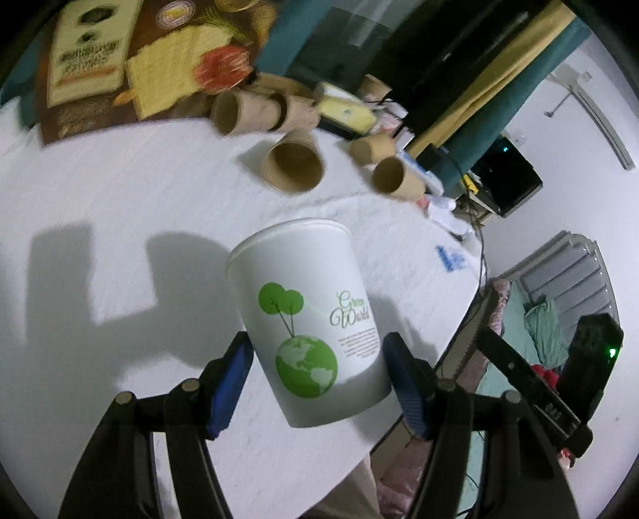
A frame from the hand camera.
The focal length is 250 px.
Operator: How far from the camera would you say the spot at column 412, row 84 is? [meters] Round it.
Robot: 0.80m
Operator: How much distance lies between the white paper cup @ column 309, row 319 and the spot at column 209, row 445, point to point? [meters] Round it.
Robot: 0.13m
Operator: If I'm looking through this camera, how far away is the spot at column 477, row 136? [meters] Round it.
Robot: 0.76m
